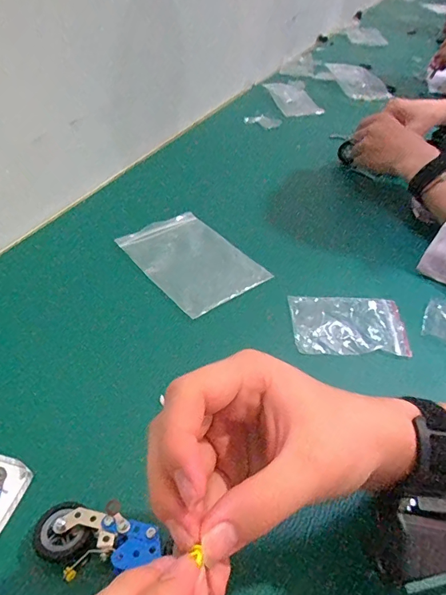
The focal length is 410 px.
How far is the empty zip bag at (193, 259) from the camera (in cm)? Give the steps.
Opposite edges: (114, 240), (272, 277)
Real span ≈ 19.5 cm
Span in pixels = sqrt((272 - 114)^2 + (277 - 240)^2) = 162 px
Distance = focal length * real span / span in pixels = 410 * 19.5 / 162 = 49.4 cm
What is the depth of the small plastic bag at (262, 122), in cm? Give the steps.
Opposite edges: (245, 117), (278, 126)
Real span ≈ 6.9 cm
Span in pixels = sqrt((278 - 245)^2 + (126 - 117)^2) = 34 px
Distance = focal length * real span / span in pixels = 410 * 6.9 / 34 = 83.2 cm
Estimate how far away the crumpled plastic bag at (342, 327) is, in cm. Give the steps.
Opposite edges: (292, 325), (404, 327)
Real span ≈ 11.8 cm
Span in pixels = sqrt((404 - 292)^2 + (327 - 325)^2) = 112 px
Distance = focal length * real span / span in pixels = 410 * 11.8 / 112 = 43.2 cm
